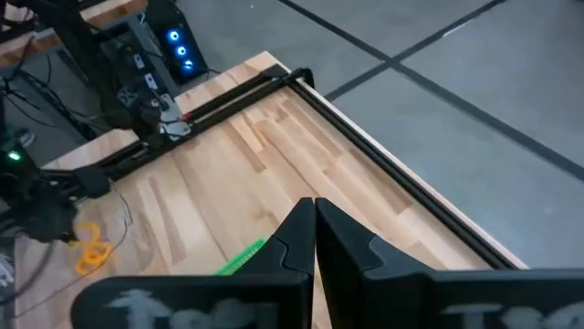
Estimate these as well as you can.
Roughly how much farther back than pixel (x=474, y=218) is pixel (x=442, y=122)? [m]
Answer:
0.34
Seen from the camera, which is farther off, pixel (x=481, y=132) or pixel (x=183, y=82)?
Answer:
pixel (x=183, y=82)
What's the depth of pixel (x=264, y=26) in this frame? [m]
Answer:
2.58
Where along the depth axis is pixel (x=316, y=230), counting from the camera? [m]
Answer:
0.08
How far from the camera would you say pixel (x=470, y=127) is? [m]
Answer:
1.63
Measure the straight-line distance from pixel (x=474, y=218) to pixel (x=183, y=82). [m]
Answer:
2.10
